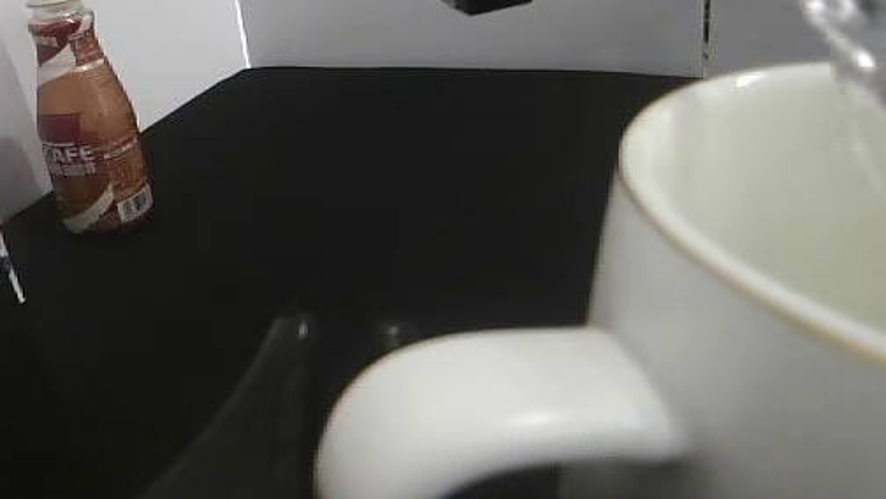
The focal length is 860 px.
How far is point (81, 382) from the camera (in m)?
0.39
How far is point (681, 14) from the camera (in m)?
0.65
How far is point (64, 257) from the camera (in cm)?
50.3
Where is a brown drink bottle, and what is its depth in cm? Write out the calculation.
Pixel: (87, 118)
Endpoints: (37, 109), (121, 88)
Apparent span = √((121 − 37)² + (109 − 88)²) = 87 px
True span ≈ 4.9 cm
Distance = focal length × true span / apparent span = 860 × 4.9 / 87 = 48.4 cm
